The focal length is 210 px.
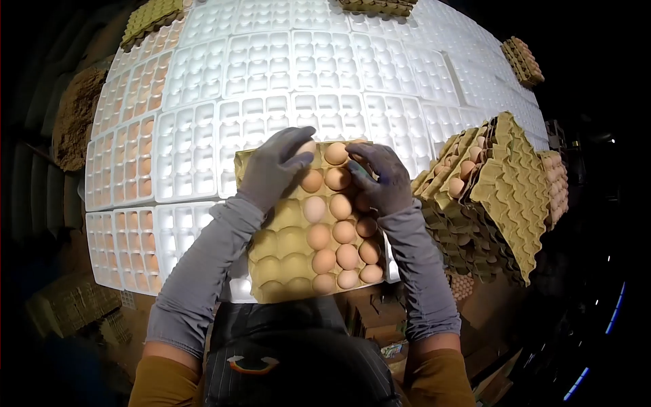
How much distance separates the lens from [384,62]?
0.502m

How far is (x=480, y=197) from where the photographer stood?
263 mm

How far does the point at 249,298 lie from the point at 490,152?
0.613 metres

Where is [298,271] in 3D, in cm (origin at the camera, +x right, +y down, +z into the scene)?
(-3.4, 13.4, 37.8)

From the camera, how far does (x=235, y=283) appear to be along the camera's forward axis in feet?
1.555

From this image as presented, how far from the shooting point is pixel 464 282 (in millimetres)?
1295

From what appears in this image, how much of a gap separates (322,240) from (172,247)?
39.0 centimetres

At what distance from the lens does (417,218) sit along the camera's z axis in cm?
28.5

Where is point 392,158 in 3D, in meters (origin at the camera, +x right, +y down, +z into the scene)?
(0.109, -0.059, 0.279)

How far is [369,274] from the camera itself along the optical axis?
0.383 metres

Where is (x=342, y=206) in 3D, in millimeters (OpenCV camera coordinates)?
(46, 11, 376)

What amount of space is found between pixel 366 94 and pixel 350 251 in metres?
0.396

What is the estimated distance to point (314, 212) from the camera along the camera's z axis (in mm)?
370

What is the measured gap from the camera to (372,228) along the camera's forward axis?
37.7 centimetres

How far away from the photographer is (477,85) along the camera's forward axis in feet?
1.829
